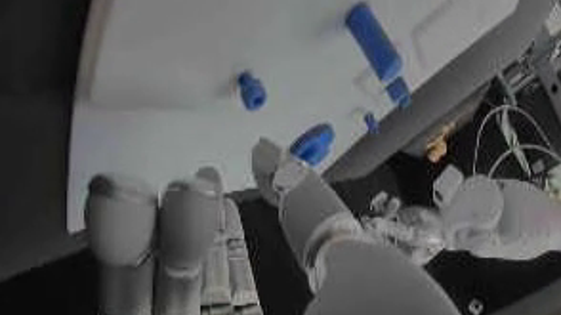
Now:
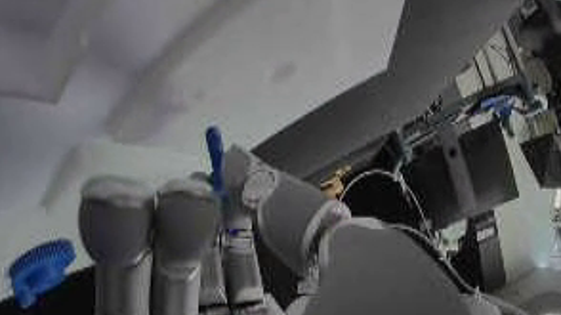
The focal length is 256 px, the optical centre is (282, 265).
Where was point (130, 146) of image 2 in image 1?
[411, 48]
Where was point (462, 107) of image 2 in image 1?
[555, 44]
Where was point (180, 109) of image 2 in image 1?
[439, 30]
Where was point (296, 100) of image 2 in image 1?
[471, 35]
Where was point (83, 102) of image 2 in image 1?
[422, 11]
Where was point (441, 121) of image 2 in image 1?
[539, 60]
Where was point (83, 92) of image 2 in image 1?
[425, 6]
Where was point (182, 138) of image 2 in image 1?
[426, 51]
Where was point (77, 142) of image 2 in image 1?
[403, 34]
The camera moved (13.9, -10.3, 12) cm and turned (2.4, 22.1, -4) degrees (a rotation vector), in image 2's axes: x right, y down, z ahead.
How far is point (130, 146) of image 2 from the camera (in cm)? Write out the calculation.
Match in image 1: (411, 48)
Lens distortion: too large to triangulate
Depth ≈ 12.4 cm
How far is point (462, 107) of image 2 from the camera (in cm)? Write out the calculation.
Match in image 1: (555, 44)
Lens distortion: too large to triangulate
Depth ≈ 79.5 cm
